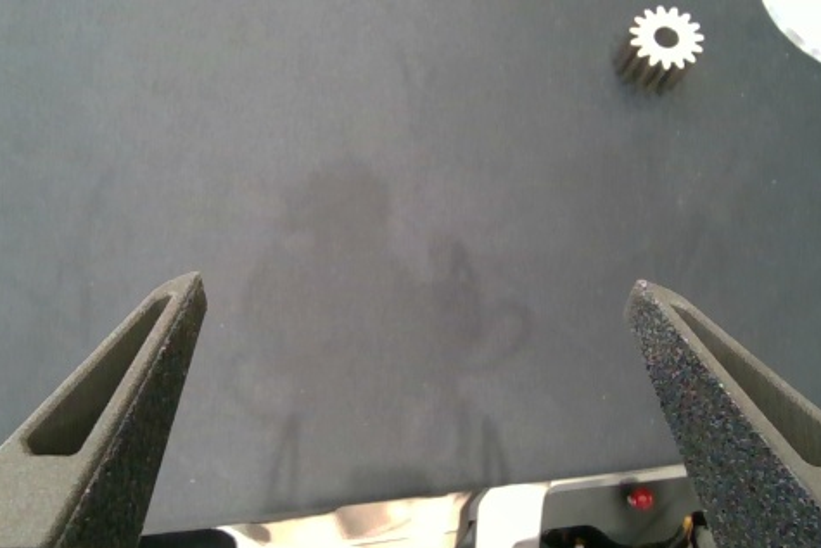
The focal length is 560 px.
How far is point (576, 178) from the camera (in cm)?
33.3
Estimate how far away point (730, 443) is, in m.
0.09
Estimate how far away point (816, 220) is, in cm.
32.6
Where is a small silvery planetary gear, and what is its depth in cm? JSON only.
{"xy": [659, 50], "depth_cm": 32.2}
